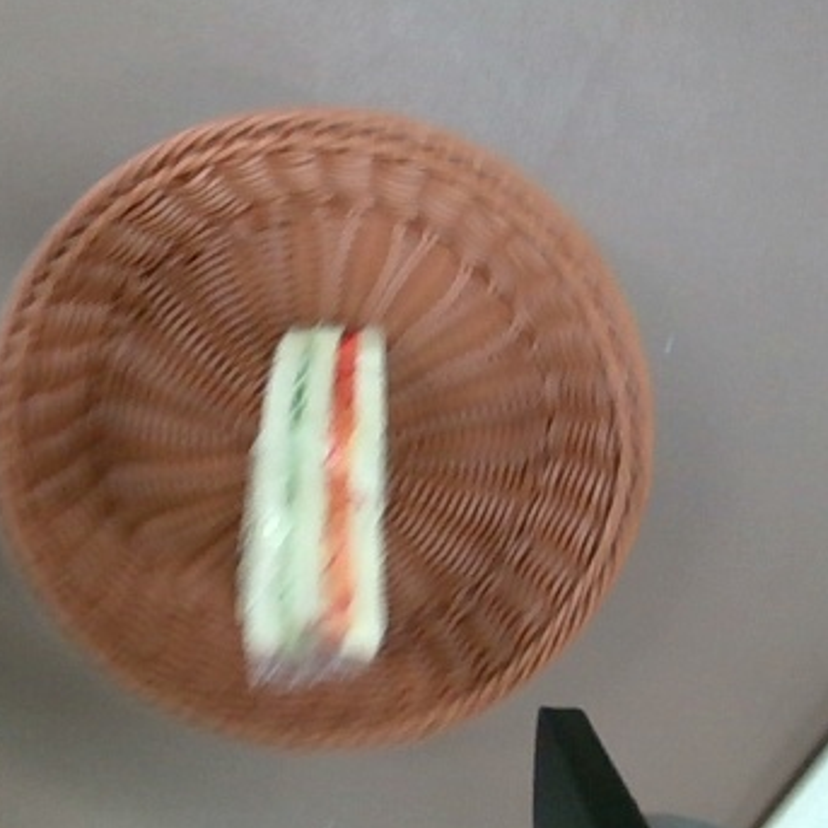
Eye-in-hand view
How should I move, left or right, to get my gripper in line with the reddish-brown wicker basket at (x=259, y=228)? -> Left
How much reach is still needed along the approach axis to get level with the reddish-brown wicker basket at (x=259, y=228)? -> 28.3 cm
